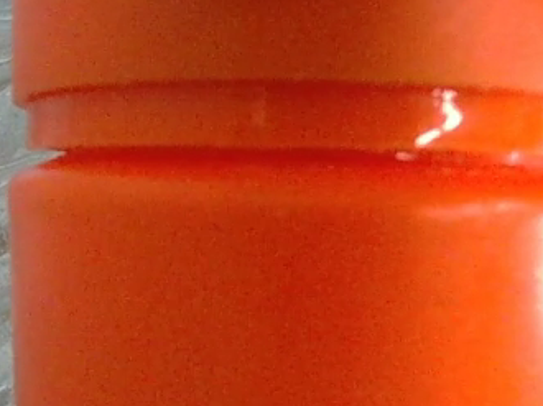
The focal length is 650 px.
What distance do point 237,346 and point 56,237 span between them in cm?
1.7

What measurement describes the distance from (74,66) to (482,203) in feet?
0.11

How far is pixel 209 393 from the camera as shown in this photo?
1.82 inches

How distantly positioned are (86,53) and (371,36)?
0.02 m

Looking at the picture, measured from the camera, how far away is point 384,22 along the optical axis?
45 mm

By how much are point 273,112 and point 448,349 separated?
0.02 m

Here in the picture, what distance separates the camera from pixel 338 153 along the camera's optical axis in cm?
4.7

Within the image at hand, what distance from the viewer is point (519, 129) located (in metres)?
0.05

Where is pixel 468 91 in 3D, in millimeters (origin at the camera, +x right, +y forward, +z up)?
(14, 47, 8)

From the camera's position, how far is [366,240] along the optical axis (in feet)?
0.15

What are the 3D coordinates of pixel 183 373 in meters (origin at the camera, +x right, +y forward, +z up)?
(-0.006, 0.047, -0.013)

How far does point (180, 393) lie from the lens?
0.05m

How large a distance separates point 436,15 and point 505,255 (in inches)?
0.69

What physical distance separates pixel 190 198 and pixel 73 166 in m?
0.01

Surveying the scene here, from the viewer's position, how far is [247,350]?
0.150 ft

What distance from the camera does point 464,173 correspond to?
0.05 metres

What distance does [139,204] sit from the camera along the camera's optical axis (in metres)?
0.05

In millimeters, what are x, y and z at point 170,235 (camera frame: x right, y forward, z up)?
(-7, 46, -2)
